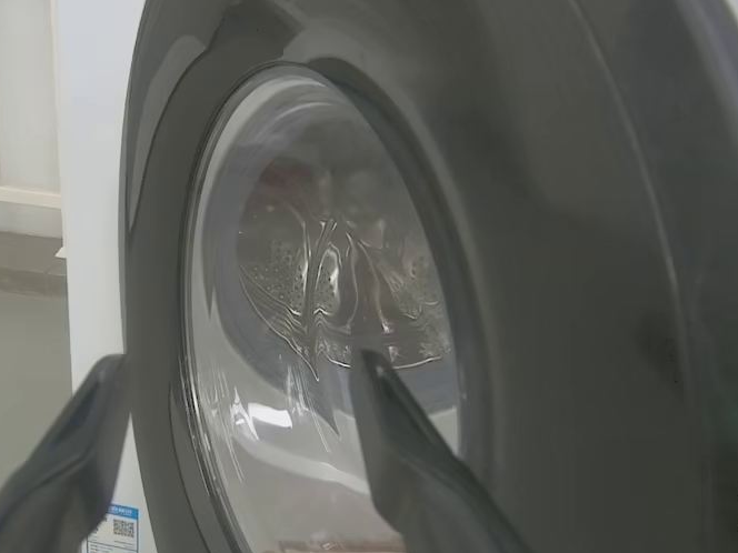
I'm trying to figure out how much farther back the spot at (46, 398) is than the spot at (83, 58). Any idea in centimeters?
50.3
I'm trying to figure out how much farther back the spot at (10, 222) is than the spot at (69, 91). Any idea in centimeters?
94.9
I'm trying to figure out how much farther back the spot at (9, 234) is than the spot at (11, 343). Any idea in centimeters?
30.2
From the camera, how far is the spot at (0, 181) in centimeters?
127.2
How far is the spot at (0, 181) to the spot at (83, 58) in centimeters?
113.1
